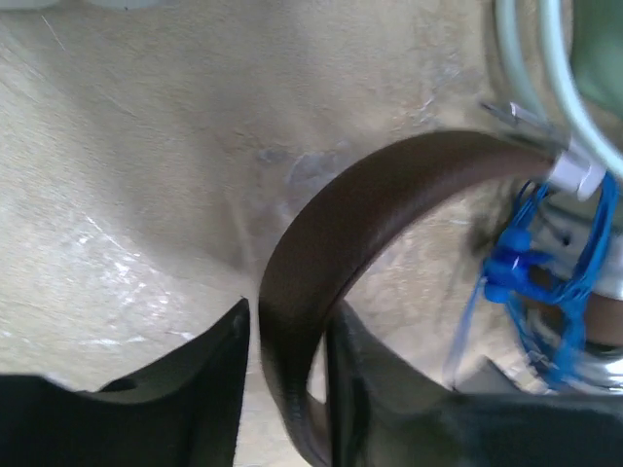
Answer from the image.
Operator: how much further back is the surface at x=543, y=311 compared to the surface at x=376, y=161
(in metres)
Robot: 0.052
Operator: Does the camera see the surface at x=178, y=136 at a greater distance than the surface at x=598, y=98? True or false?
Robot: false
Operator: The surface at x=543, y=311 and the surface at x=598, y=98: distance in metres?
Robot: 0.089
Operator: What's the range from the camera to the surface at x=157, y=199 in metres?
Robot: 0.137
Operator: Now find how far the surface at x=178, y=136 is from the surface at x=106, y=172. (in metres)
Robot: 0.024
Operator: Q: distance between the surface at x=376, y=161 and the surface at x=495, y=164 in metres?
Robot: 0.036
